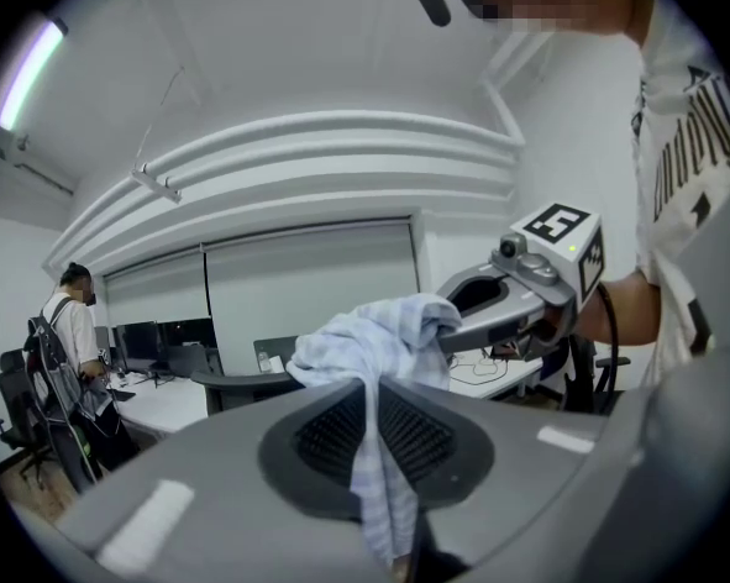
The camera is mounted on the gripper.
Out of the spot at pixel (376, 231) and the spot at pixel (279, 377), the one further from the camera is the spot at pixel (376, 231).
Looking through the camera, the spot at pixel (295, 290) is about 138 cm away.
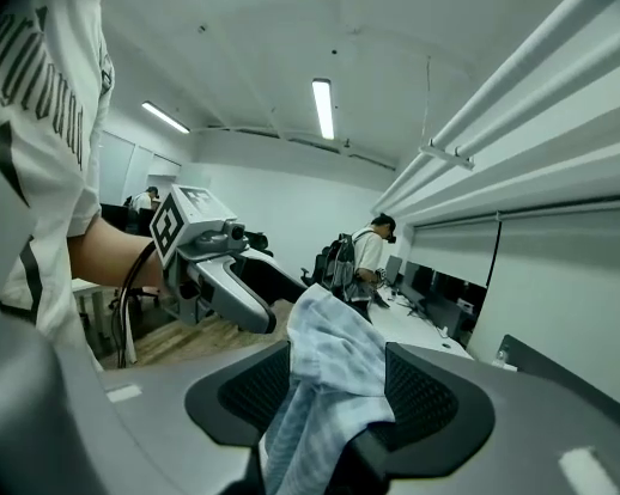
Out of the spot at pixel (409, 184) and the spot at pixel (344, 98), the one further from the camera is the spot at pixel (344, 98).
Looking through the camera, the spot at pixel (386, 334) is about 101 cm away.
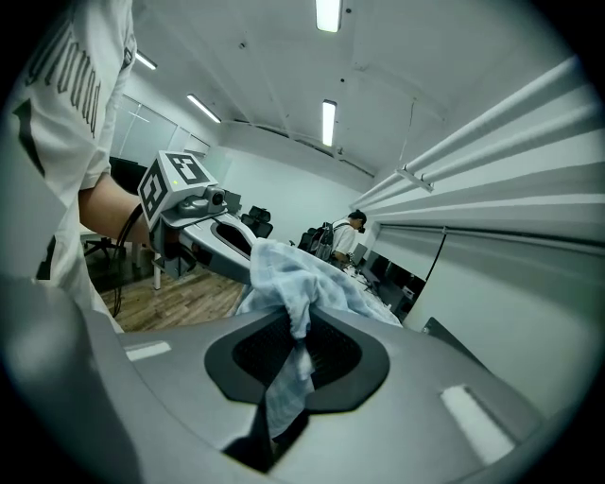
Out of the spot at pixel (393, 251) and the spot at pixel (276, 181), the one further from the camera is the spot at pixel (276, 181).
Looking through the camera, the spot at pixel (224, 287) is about 180 cm away.
